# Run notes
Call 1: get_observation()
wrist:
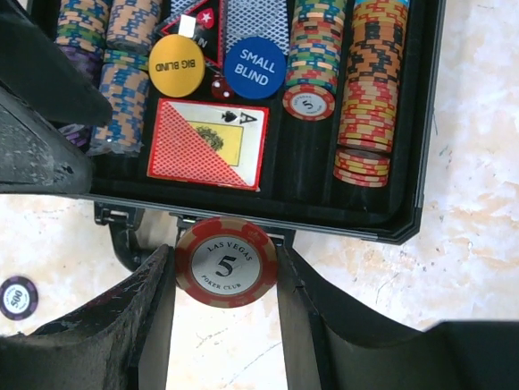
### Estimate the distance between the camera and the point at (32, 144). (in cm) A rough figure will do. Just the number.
12

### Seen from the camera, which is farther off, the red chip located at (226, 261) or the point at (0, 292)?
point at (0, 292)

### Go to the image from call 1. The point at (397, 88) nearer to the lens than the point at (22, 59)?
No

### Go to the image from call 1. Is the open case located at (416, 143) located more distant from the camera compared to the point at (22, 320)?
No

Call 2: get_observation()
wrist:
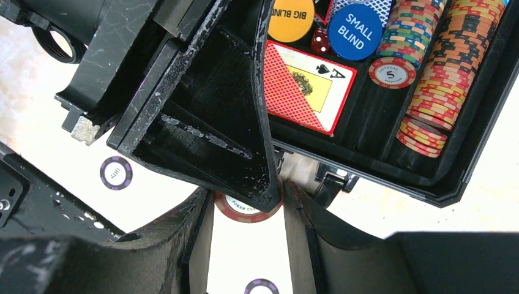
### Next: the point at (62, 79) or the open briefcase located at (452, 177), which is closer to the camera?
open briefcase located at (452, 177)

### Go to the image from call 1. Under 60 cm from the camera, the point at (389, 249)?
Yes

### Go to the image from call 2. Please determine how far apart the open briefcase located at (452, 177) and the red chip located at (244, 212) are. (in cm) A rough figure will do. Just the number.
19

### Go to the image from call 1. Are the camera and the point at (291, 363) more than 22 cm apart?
No

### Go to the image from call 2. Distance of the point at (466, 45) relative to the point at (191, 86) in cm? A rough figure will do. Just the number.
23

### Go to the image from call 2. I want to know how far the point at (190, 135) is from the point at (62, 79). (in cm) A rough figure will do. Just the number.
29

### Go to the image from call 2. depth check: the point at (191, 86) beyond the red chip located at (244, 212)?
No

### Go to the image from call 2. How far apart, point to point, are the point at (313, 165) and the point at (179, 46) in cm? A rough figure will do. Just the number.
21

